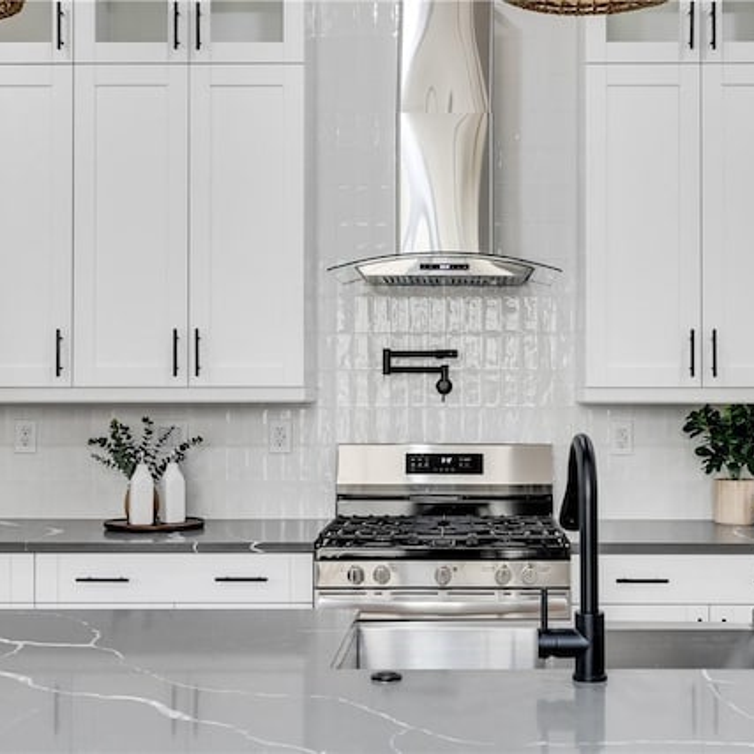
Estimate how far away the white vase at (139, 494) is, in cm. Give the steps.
Endpoints: (141, 462), (140, 526)
Real size ~ 20.4 cm
Size in the image = sqrt((141 - 140)**2 + (526 - 462)**2) = 64 px
Focal length ~ 1120 px
Depth = focal length * real size / size in the image = 1120 * 20.4 / 64 = 357.0 cm
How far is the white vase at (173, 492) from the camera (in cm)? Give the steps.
Endpoints: (173, 462), (173, 523)
Real size ~ 20.2 cm
Size in the image = 523 - 462 = 61 px
Depth = focal length * real size / size in the image = 1120 * 20.2 / 61 = 370.9 cm
